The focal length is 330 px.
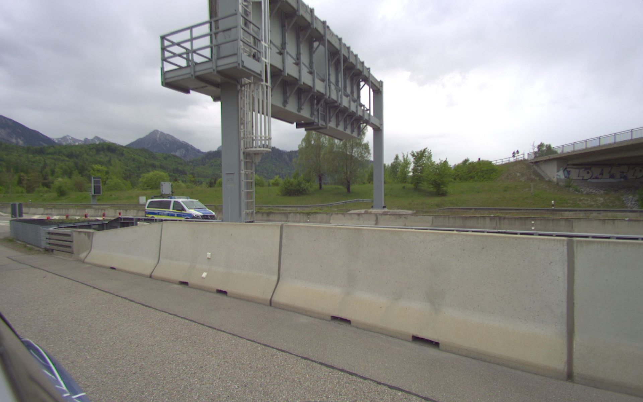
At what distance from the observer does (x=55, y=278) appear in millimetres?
7042

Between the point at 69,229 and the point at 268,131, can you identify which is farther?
the point at 69,229

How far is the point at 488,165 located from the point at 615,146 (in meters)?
20.8

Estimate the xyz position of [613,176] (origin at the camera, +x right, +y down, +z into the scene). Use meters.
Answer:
(43.47, -3.32, 48.96)

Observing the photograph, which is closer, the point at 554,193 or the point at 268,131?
the point at 268,131

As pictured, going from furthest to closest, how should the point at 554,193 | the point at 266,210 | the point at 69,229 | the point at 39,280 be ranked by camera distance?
the point at 554,193
the point at 266,210
the point at 69,229
the point at 39,280

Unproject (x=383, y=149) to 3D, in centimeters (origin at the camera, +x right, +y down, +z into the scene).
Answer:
(458, -336, 2293)

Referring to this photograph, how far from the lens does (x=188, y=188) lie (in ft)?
253

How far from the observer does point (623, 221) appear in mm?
16642

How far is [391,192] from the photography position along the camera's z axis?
52.6 meters

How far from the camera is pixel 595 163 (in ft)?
164

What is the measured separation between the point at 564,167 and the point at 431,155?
20308 millimetres

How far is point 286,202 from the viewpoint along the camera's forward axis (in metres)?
50.4

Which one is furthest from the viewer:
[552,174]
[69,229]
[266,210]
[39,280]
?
[552,174]

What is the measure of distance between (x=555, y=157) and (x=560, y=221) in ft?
137

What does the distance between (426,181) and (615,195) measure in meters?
21.7

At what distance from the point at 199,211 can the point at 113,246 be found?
1262 cm

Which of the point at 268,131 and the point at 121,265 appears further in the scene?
the point at 268,131

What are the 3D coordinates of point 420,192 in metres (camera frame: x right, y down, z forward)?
(15.93, -1.04, 51.40)

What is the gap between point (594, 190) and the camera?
45724 millimetres

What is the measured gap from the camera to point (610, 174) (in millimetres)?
49184

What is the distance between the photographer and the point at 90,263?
28.5 feet

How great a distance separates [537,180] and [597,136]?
1169cm
